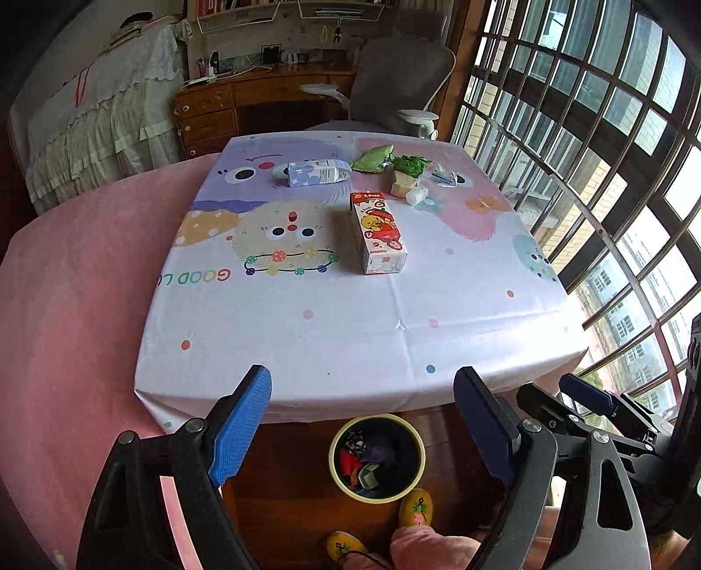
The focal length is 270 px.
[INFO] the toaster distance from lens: toaster not found
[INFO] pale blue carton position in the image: (318, 172)
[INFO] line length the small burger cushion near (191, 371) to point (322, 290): small burger cushion not found
